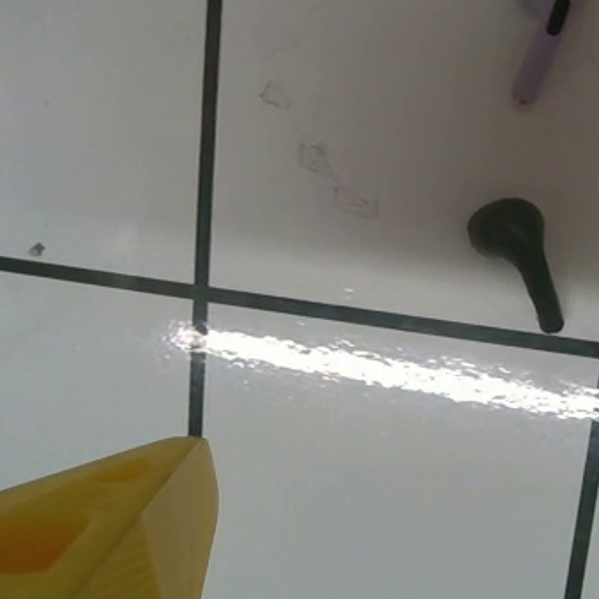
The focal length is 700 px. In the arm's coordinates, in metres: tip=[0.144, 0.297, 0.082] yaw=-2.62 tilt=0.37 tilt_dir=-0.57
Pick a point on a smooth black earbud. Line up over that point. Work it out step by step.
Smooth black earbud: pixel (508, 230)
Where the gripper would land: (465, 318)
Offset right in the picture ≈ 0.009 m
Offset up in the picture ≈ 0.022 m
Picture right, in the arm's axes = (cos(yaw), sin(yaw)) = (cos(-2.62), sin(-2.62)) = (-0.867, -0.498)
Picture up, in the arm's axes = (-sin(yaw), cos(yaw)) = (0.498, -0.867)
Move = offset right × picture right + offset up × picture up = 0.009 × (-0.867, -0.498) + 0.022 × (0.498, -0.867) = (0.003, -0.024) m
Target = tip + move = (0.144, 0.297) + (0.003, -0.024) = (0.147, 0.273) m
Length of the move = √(0.003² + (-0.024)²) = 0.024 m
Lined up before the move (within 0.02 m)? 0.024 ≥ 0.02, so no
